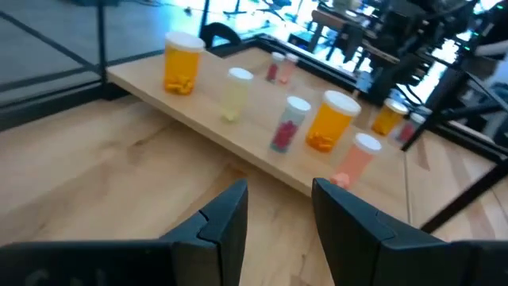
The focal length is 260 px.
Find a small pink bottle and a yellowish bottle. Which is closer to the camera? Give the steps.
Small pink bottle: pixel (291, 58), depth ≈ 55.5 cm
Yellowish bottle: pixel (236, 88), depth ≈ 28.0 cm
Comparison: 28.0 < 55.5
Closer to the camera: yellowish bottle
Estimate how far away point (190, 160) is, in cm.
30.5
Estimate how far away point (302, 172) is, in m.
0.28
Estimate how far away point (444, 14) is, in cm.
50.6
